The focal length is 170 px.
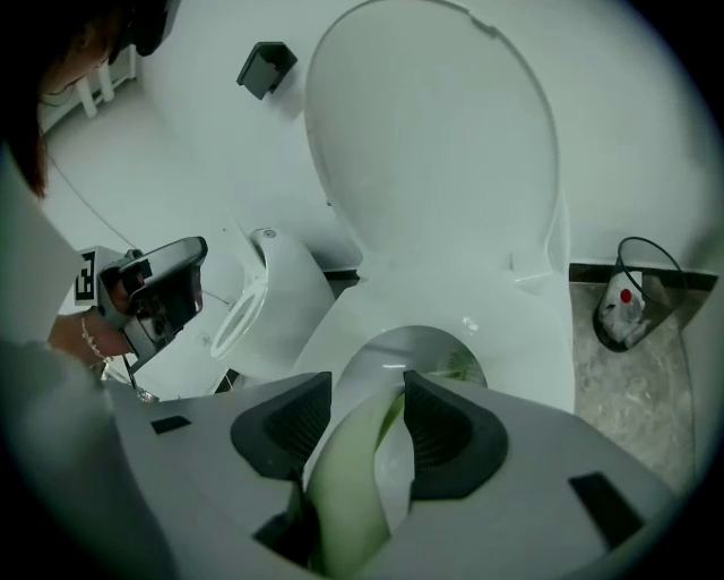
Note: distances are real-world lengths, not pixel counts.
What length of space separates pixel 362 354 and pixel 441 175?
292 millimetres

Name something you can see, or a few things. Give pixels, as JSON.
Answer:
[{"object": "brush", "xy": [345, 487]}]

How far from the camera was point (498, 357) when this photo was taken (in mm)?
150

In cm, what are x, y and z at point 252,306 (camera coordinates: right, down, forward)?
(-42.1, 6.8, 59.2)

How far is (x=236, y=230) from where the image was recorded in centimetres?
55.9

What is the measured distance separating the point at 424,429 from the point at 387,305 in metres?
0.196

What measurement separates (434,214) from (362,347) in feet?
0.767

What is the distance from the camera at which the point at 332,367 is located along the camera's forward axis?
25.4 cm

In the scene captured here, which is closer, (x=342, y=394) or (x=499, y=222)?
(x=499, y=222)

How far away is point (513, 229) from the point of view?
0.571 feet

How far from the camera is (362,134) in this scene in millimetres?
205

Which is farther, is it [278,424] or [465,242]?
[465,242]

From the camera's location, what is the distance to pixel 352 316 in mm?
282

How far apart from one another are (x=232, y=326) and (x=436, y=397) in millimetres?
935

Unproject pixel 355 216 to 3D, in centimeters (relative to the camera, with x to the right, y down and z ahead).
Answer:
(-1.3, -13.9, 31.6)

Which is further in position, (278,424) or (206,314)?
(206,314)

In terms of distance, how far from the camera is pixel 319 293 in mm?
786

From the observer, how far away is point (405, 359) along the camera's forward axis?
0.338 m
